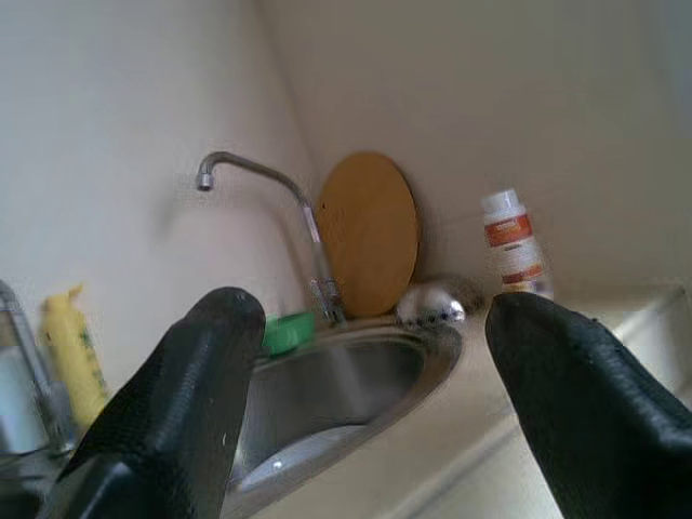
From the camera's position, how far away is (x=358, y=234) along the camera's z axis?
770 millimetres

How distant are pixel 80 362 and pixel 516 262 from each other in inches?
23.34

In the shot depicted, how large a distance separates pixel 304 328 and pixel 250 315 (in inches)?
26.04

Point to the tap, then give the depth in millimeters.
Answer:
(261,168), 784 millimeters

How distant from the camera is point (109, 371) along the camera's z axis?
659mm

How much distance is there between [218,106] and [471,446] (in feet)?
2.587

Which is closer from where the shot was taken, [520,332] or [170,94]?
[520,332]

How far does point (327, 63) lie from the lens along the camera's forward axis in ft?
2.551

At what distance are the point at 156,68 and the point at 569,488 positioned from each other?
0.924 metres

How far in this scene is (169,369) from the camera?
0.065m

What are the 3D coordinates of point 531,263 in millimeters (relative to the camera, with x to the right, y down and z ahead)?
(192, 5, 469)

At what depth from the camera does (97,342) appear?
2.151 feet

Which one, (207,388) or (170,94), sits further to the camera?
(170,94)

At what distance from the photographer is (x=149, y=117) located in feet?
2.608

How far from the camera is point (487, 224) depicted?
49.0 centimetres

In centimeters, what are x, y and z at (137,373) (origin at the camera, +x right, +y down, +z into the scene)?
(-3.3, 1.7, 6.7)

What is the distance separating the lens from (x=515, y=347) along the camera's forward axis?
9.0cm

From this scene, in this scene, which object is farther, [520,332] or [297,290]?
[297,290]
